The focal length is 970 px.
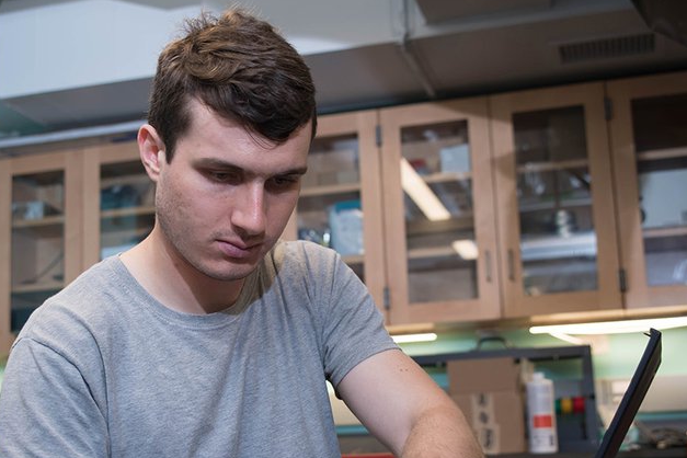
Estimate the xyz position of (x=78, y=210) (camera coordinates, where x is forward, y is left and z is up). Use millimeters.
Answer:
(3729, 1035, 72)

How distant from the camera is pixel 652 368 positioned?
1.25m

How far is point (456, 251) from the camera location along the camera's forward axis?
3.39 m

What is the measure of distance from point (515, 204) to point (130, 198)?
57.9 inches

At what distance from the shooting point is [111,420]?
127 cm

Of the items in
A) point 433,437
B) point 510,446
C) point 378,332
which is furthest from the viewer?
point 510,446

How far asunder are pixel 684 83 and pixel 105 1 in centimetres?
201

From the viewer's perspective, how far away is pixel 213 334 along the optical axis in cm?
139

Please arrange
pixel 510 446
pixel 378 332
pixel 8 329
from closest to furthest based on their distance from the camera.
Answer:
pixel 378 332, pixel 510 446, pixel 8 329

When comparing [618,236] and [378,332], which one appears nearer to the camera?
[378,332]

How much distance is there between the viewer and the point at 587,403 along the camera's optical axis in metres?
3.22

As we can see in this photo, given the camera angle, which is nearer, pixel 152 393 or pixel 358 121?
pixel 152 393

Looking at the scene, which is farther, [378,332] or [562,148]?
[562,148]

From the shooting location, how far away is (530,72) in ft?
11.2

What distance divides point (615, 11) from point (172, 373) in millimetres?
2132

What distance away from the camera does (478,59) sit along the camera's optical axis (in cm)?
331

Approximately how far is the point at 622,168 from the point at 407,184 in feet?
2.35

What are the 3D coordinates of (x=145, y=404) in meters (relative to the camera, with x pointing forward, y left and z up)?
(1.29, 0.27, -0.24)

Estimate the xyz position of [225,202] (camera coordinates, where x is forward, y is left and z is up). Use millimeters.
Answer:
(1285, 157, 36)

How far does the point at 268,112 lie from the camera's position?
4.15 ft

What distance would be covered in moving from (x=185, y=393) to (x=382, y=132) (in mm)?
2282

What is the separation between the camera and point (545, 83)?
3544 mm

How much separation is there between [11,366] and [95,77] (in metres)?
2.37
